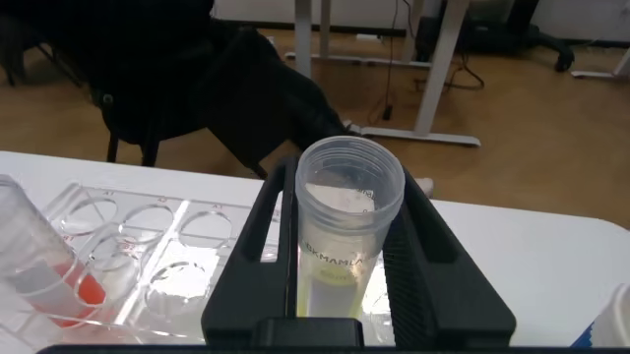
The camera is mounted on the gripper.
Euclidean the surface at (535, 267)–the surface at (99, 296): 12 inches.
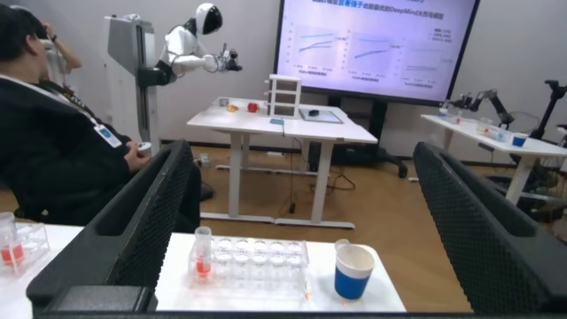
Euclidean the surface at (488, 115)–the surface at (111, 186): 151 inches.
